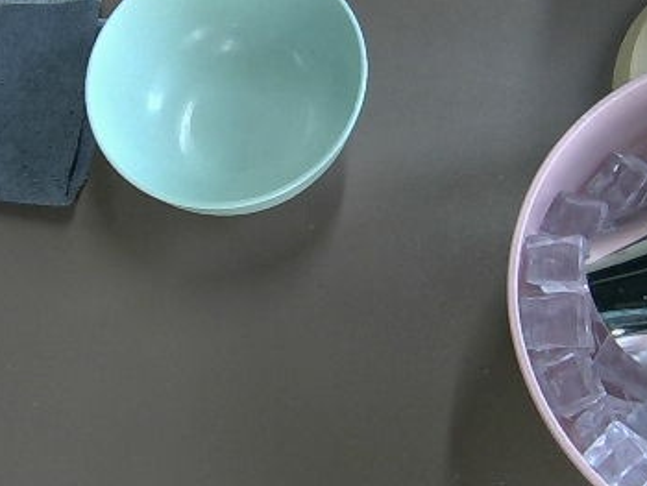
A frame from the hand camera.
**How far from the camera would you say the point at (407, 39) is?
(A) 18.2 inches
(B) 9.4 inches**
A

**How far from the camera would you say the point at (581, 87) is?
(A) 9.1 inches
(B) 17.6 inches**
B

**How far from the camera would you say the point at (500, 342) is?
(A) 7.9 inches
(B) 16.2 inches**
B

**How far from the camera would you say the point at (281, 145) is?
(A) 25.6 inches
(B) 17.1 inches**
B

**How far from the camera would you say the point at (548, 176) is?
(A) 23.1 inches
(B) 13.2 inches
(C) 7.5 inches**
B

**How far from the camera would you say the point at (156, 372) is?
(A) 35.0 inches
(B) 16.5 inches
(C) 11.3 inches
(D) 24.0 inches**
B

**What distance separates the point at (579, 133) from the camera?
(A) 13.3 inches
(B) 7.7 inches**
A

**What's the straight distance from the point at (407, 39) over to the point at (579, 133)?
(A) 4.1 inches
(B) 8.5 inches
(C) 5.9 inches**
C

